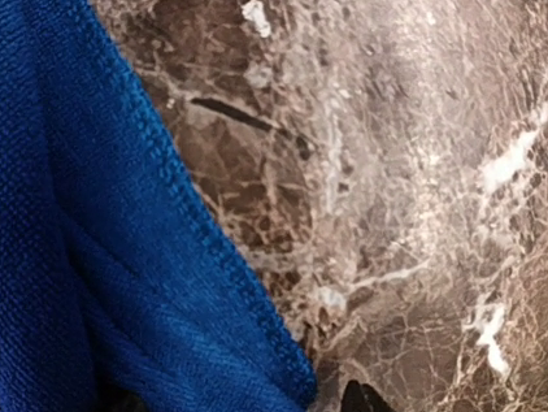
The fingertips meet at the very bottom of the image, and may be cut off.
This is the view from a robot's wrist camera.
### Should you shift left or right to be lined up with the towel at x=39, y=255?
left

